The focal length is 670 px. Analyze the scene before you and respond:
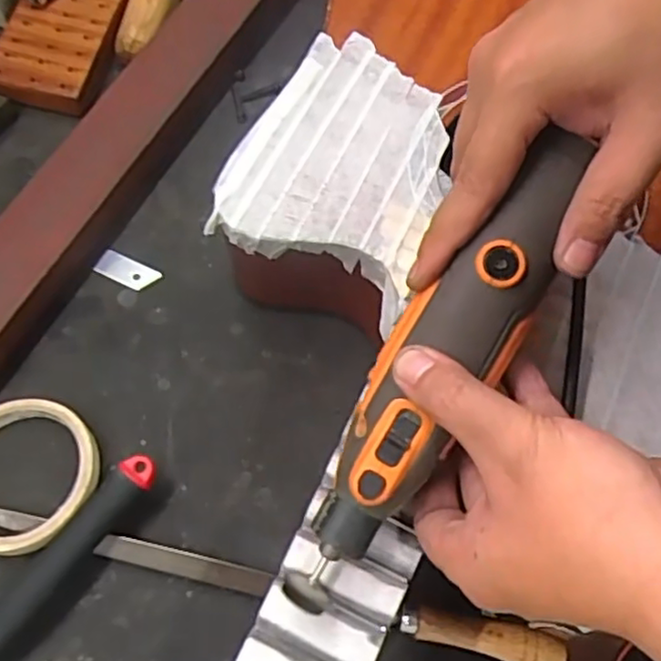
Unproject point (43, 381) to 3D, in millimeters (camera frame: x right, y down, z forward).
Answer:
(-185, 32, 428)

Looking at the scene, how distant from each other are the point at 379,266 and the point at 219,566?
19.5 cm

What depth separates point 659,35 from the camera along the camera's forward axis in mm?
229

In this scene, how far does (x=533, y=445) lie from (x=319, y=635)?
130 millimetres

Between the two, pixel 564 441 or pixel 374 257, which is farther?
pixel 374 257

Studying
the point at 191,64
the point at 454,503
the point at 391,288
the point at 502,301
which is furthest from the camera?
the point at 191,64

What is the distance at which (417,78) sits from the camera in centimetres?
38.9

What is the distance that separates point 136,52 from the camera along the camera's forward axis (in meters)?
0.514

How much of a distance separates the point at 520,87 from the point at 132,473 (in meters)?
0.285

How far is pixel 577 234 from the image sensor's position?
0.257m

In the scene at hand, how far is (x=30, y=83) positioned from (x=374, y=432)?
0.399 meters

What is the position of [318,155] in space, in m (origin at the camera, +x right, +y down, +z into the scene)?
(-0.007, -0.096, 0.368)

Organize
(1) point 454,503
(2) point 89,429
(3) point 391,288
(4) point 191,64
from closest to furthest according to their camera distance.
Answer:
(1) point 454,503 → (3) point 391,288 → (2) point 89,429 → (4) point 191,64

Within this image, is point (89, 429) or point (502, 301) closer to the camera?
point (502, 301)

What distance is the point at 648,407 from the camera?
33.0 cm

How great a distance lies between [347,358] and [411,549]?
165 mm

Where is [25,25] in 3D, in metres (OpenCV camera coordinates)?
(-0.234, -0.235, 0.510)

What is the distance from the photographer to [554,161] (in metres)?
0.261

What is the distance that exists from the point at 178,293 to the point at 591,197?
293 millimetres

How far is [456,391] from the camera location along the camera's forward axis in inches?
9.16

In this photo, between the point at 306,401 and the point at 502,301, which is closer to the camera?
the point at 502,301

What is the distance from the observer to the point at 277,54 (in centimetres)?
53.7

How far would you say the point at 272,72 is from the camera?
0.527m
